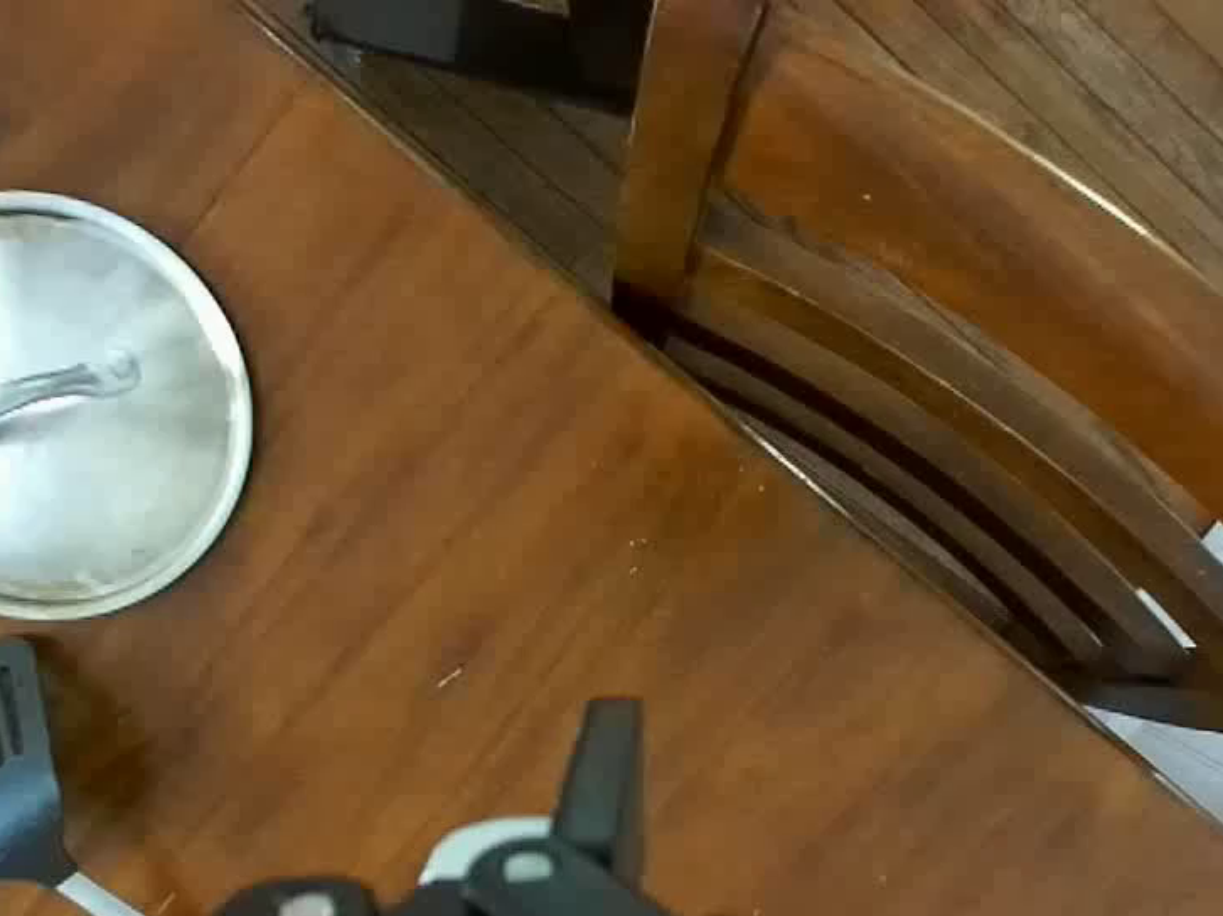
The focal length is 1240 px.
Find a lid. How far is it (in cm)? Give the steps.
Pixel: (31, 389)
Edge pixels: (32, 192), (32, 618)
Span in pixels = 618 - 192 = 426 px
Real span ≈ 19.0 cm
Depth = focal length · real span / span in pixels = 1240 · 19.0 / 426 = 55.3 cm
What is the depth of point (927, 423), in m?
0.60
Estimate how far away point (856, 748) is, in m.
0.62
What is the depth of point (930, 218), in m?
0.43
